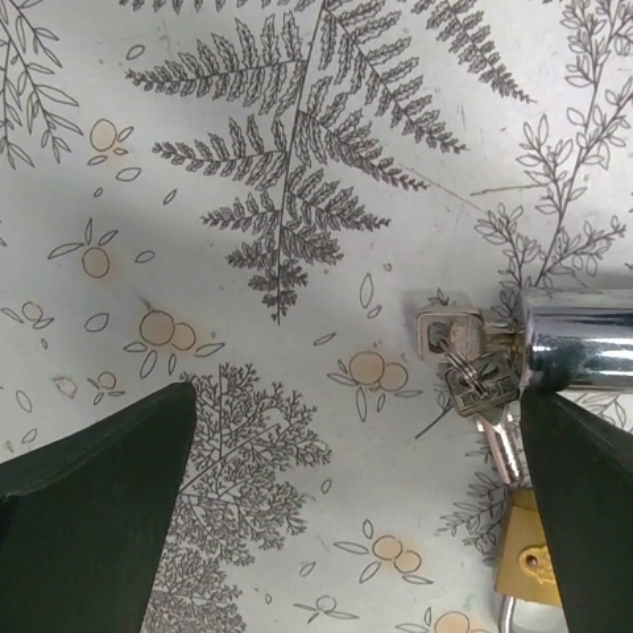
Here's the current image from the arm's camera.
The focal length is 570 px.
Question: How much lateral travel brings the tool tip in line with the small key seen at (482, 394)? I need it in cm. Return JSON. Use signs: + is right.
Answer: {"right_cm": 3.3}

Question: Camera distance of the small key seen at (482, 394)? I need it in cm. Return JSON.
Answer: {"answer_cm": 15.4}

